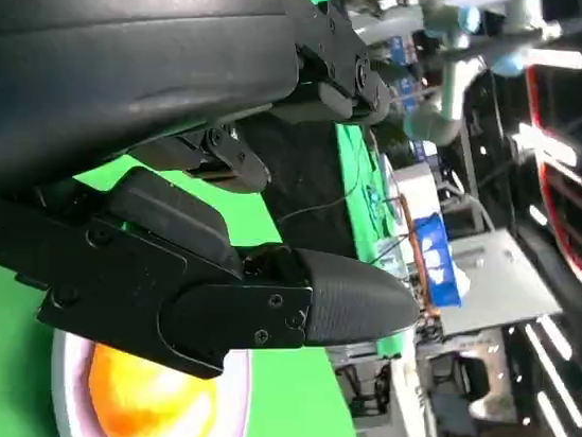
> Looking at this photo, what's the depth of the point at (539, 172) (m)?
5.65
> Which lies at the greater depth: the point at (540, 56) or the point at (321, 240)?
point at (540, 56)
> Would the point at (560, 252) be more than 9 metres from the camera in this shot?
No
